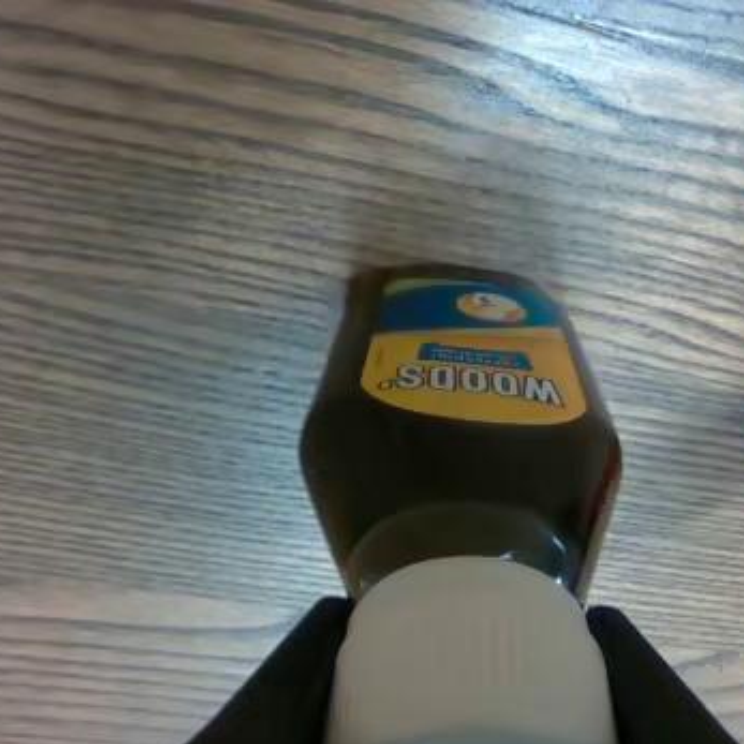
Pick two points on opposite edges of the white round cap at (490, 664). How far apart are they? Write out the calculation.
True span ~ 2.8 cm
Endpoints: (337, 664), (603, 664)
Span in the image = 603 - 337 = 266 px
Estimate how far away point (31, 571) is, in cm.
18.9
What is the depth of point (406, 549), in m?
0.090
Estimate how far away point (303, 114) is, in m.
0.137
